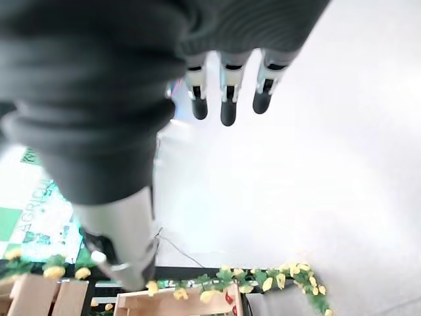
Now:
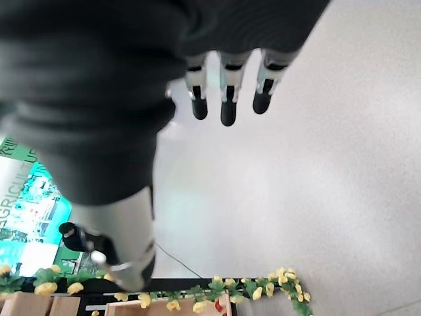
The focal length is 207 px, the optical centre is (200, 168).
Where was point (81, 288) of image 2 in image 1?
[89, 273]
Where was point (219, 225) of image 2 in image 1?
[231, 222]
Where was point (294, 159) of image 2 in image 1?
[305, 148]
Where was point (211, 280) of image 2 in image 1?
[219, 269]
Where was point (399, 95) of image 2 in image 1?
[414, 70]
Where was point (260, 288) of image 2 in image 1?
[271, 279]
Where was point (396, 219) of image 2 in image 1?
[416, 202]
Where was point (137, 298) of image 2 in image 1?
[146, 288]
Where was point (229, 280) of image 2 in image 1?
[238, 270]
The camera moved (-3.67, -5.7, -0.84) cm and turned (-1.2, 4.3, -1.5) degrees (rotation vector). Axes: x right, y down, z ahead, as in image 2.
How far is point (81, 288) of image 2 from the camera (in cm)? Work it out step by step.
Same point in image 1: (89, 273)
Lens distortion: small
Without the rotation = (89, 273) rotated by (1.2, -4.3, 1.5) degrees = (67, 269)
Disparity in y = 269 - 288 = -19 px
Pixels from centre = 269 - 168 = 101 px
Depth = (focal length · move down - pixels from centre · move ahead) / disparity = (207 · (-5.7) - 101 · (-0.84)) / (-19) = (-1179.9 - (-84.84)) / (-19) = -1095.06 / (-19) = 57.6 cm
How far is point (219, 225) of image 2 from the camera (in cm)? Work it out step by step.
Same point in image 1: (231, 222)
Lens distortion: small
Without the rotation = (231, 222) rotated by (1.2, -4.3, 1.5) degrees = (214, 218)
Disparity in y = 218 - 225 = -7 px, too small to triangulate
Estimated depth ≈ 147.4 cm
